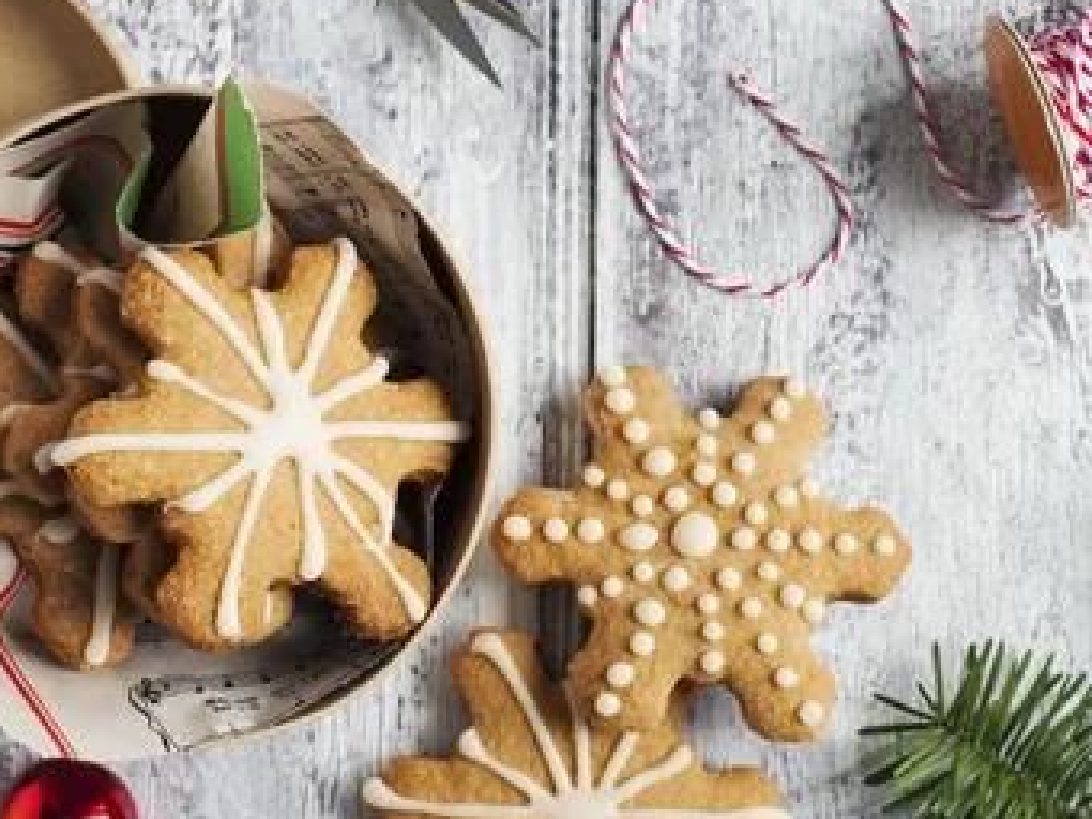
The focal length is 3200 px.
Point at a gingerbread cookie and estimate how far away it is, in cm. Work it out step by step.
Location: (264, 448)
Edges: (187, 252), (358, 634)
Apparent size = √((358 - 187)² + (634 - 252)²) = 419 px
Actual size ≈ 7.4 cm
Depth = focal length × actual size / apparent size = 3200 × 7.4 / 419 = 56.5 cm
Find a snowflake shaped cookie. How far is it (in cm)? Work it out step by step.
Location: (701, 554)
Edges: (586, 422), (836, 688)
Apparent size = √((836 - 586)² + (688 - 422)²) = 365 px
Actual size ≈ 7.2 cm
Depth = focal length × actual size / apparent size = 3200 × 7.2 / 365 = 63.1 cm
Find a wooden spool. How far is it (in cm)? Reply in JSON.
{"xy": [1051, 130], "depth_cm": 62.3}
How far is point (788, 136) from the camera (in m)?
0.66
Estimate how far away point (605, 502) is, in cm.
63.7
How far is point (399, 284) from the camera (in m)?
0.60
